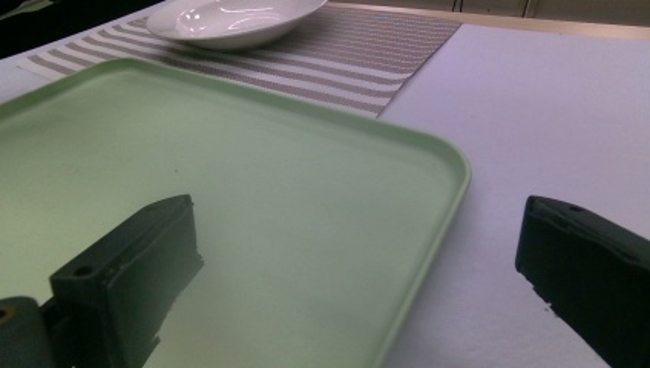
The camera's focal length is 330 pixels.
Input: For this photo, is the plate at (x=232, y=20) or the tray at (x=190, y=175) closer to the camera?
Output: tray
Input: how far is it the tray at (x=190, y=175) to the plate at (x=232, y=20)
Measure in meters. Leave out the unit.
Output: 0.295
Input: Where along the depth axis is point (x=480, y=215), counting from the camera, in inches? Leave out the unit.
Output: 6.8
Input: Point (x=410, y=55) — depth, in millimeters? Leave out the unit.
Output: 306
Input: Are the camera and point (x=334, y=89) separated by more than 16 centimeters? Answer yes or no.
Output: yes
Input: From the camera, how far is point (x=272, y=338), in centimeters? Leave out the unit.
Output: 13.5
